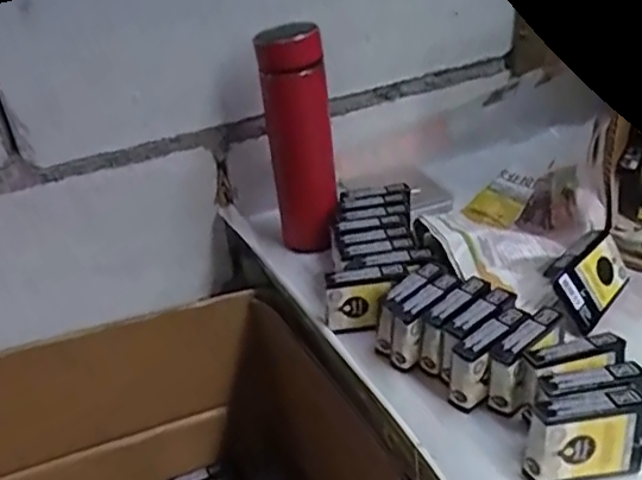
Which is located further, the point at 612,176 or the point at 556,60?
the point at 556,60

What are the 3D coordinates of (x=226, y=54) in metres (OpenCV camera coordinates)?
(-0.123, -0.241, 0.862)

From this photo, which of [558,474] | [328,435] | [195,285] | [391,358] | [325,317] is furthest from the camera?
[195,285]

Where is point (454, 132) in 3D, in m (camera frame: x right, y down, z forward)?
(0.183, -0.147, 0.910)

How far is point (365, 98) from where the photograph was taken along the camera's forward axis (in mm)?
840

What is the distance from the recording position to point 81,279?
799 millimetres

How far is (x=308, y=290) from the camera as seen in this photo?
651mm

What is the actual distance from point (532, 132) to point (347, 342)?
0.523 m

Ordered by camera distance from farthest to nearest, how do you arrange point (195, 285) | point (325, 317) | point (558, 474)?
point (195, 285)
point (325, 317)
point (558, 474)

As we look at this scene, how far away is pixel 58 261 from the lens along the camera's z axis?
2.567ft

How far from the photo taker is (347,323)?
599mm

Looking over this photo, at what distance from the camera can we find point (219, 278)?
865 millimetres

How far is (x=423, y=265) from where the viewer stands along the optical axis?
596mm

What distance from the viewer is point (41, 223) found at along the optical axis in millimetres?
731

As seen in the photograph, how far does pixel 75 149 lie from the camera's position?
82.0 cm

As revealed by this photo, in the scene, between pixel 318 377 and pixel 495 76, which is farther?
pixel 495 76

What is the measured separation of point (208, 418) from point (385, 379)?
322 millimetres

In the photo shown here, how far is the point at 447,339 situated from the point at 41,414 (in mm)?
445

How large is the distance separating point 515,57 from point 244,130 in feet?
1.265

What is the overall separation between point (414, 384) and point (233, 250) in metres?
0.371

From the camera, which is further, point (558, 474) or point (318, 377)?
point (318, 377)

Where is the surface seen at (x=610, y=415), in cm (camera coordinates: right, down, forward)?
(18.7, 11.3, 42.9)

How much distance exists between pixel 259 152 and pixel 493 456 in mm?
457
